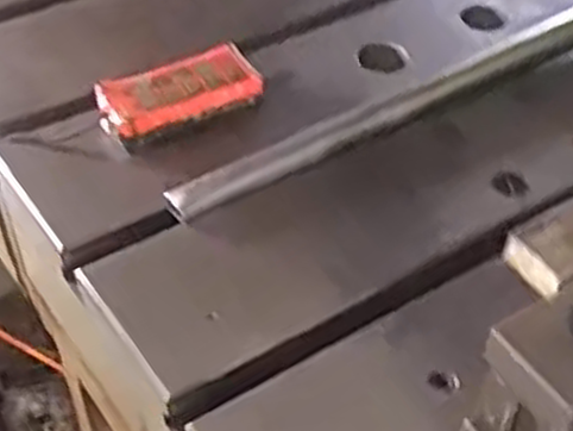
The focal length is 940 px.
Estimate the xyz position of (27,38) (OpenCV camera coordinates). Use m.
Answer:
(-0.319, -0.217, 1.209)

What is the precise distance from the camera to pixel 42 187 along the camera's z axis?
3.265 feet

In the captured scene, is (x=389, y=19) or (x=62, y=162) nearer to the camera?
(x=62, y=162)

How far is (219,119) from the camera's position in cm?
103.2

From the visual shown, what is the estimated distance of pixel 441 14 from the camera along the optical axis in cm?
120.5

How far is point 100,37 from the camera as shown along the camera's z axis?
1.25 metres

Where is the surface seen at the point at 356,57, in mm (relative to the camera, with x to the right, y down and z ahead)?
(86, -190, 1153)

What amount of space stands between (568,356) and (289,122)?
1.549 feet

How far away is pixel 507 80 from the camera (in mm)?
1103

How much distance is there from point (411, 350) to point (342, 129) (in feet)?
0.91

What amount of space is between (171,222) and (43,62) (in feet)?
1.37

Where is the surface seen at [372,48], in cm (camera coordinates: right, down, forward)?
(10.5, -20.1, 114.7)

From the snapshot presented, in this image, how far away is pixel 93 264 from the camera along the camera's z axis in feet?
2.89

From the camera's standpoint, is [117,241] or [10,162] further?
[10,162]

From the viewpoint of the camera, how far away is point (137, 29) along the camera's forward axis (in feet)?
4.13

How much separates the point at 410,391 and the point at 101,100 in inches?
17.55

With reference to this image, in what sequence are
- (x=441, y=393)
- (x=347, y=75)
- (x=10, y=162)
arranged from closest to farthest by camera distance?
(x=441, y=393) < (x=10, y=162) < (x=347, y=75)

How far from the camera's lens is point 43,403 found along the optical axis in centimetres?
191.9

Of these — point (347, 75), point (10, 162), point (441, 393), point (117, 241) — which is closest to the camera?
point (441, 393)

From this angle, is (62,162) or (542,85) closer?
(62,162)

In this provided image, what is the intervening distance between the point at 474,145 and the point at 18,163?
0.48 m

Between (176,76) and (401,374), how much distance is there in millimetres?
416

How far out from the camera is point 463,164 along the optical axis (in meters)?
0.96
